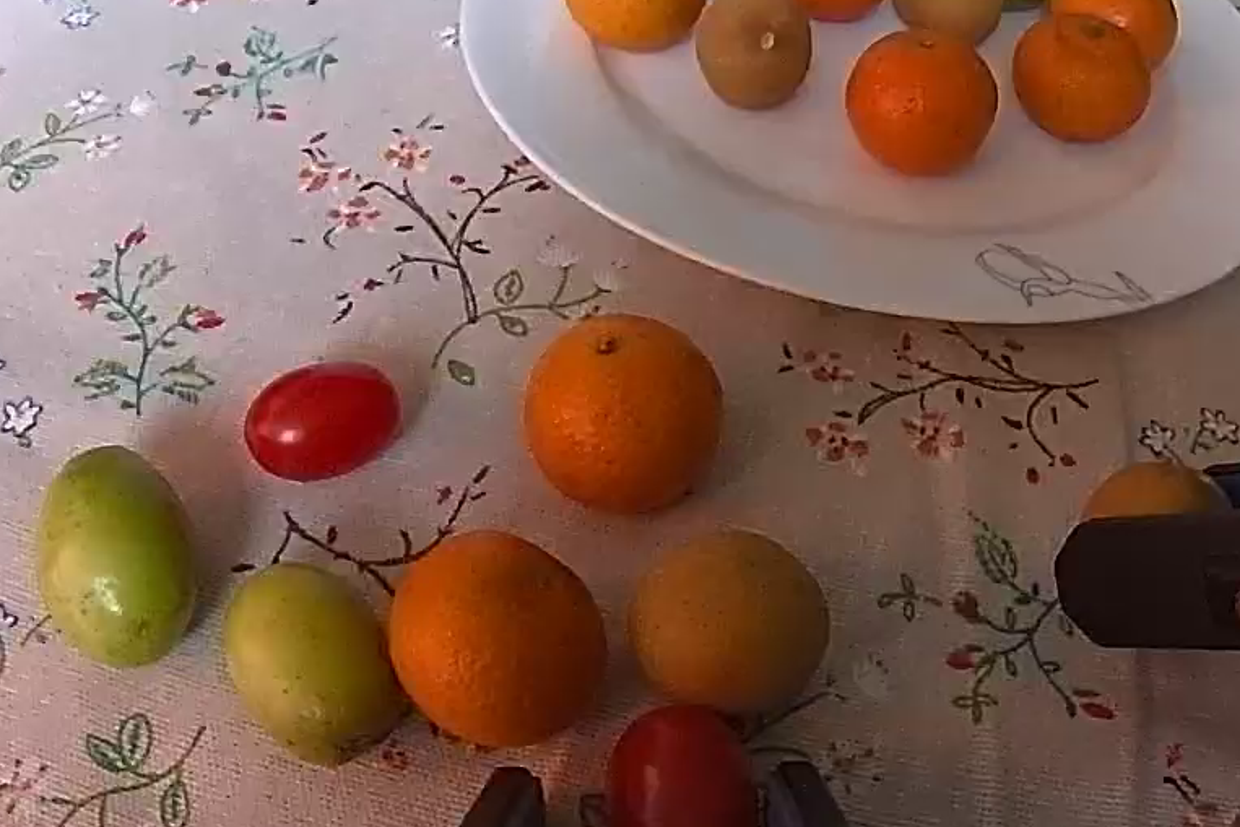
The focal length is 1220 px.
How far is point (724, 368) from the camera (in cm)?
22.3
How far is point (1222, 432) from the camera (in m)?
0.223
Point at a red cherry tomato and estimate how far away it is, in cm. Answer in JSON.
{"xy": [685, 813], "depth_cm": 15.5}
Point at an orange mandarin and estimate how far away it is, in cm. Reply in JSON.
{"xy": [498, 637], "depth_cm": 16.3}
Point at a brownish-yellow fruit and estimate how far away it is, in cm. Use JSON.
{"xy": [730, 621], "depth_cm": 16.7}
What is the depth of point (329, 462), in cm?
19.9
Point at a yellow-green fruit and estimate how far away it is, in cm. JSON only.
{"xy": [311, 662], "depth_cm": 16.4}
